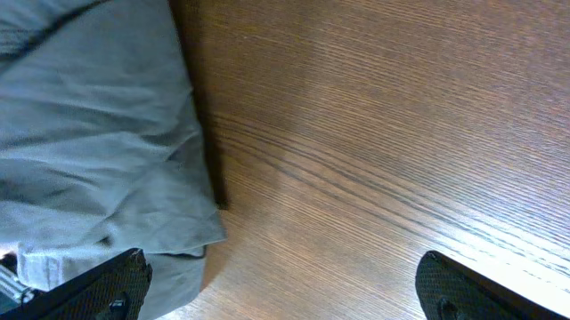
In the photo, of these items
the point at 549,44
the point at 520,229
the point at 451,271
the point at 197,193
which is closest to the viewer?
the point at 451,271

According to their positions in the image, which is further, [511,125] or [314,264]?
[314,264]

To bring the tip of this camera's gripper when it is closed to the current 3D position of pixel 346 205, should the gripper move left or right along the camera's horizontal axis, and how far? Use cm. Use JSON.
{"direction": "right", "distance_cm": 5.2}

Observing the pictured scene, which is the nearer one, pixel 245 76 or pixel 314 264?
pixel 245 76

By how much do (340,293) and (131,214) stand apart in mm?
193

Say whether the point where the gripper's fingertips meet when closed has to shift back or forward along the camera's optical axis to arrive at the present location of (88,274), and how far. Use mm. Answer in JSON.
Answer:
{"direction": "back", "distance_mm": 23}

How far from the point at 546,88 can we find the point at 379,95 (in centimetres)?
9.5

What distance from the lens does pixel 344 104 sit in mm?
216

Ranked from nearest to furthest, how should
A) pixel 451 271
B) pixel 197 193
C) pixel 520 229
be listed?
pixel 451 271 → pixel 520 229 → pixel 197 193

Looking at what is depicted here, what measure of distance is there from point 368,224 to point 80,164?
22.2 cm

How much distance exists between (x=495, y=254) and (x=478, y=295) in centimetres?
17.6

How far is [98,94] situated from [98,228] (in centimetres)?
10.4

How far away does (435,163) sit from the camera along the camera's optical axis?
203 mm

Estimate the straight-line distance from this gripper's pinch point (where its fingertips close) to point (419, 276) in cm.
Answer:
4.6

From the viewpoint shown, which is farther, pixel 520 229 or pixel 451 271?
pixel 520 229

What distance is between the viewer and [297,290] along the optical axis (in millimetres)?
277

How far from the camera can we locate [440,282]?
0.270 ft

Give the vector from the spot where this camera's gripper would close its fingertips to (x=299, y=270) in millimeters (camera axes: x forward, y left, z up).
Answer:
(175, -16, -70)

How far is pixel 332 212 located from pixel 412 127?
0.304 ft

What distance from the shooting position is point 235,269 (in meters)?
0.299

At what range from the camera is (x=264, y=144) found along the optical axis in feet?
0.818

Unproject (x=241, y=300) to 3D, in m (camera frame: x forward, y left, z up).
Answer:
(0.308, 0.043, -0.152)

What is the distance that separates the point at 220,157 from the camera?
10.62 inches

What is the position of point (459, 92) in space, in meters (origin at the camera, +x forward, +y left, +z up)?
(0.187, -0.115, 0.044)

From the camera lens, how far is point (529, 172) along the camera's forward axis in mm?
184

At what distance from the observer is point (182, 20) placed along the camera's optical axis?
0.814ft

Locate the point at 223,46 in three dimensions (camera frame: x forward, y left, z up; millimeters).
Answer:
(240, 49, 94)
